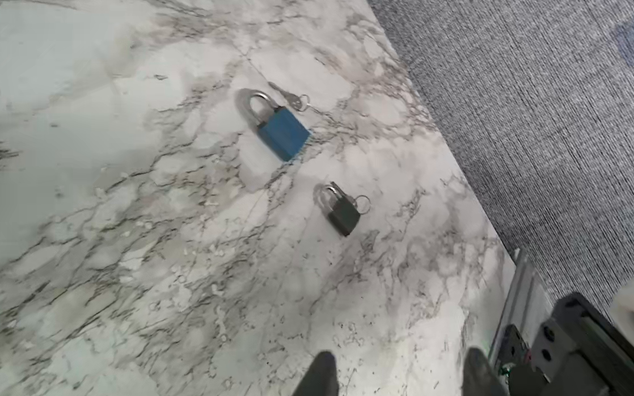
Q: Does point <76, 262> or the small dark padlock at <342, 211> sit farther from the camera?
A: Of point <76, 262> and the small dark padlock at <342, 211>, the camera is farther from the small dark padlock at <342, 211>.
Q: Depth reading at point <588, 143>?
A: The camera sees point <588, 143> at a depth of 56.9 centimeters.
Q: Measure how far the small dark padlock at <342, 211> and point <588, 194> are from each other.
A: Going straight from the small dark padlock at <342, 211> to point <588, 194> covers 48.9 centimeters.
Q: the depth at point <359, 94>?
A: The camera's distance to point <359, 94> comes out to 52.5 centimeters.
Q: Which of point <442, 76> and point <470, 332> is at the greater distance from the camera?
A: Depth comparison of point <442, 76> and point <470, 332>: the farther is point <442, 76>.
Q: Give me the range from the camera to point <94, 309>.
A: The camera's distance to point <94, 309> comes out to 25.6 centimeters.
